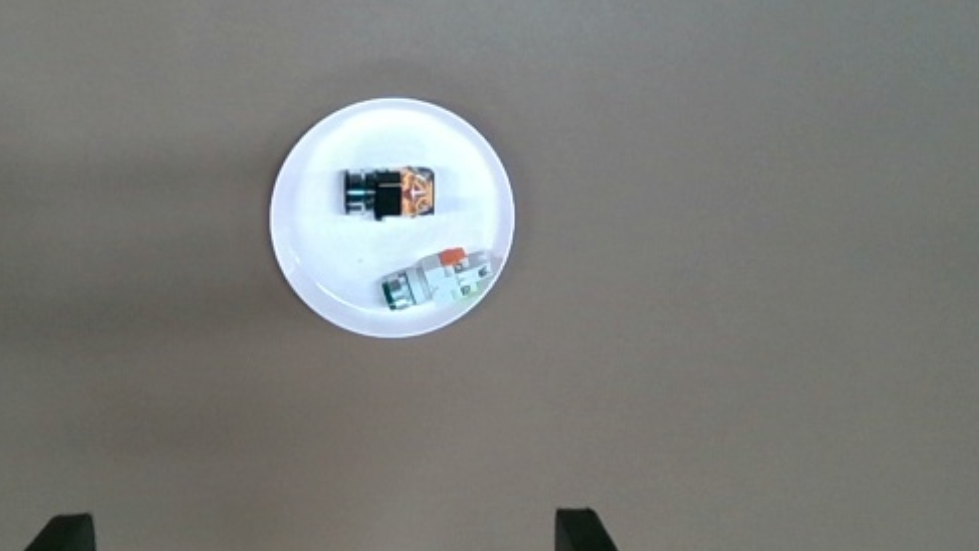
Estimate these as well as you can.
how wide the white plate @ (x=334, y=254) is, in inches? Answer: approx. 7 inches
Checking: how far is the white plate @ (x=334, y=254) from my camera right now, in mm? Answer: approx. 610 millimeters
